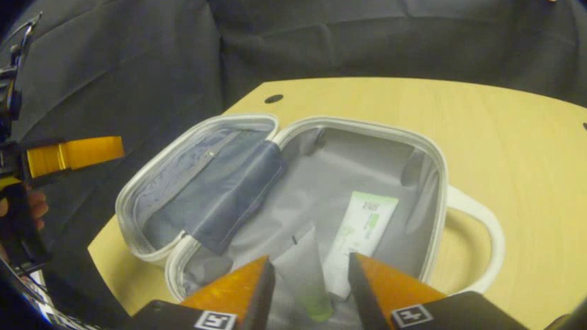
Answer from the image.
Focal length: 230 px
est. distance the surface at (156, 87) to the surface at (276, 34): 0.533 metres
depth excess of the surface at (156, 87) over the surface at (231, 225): 0.512 metres
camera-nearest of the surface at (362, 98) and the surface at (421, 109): The surface at (421, 109)
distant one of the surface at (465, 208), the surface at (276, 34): The surface at (276, 34)
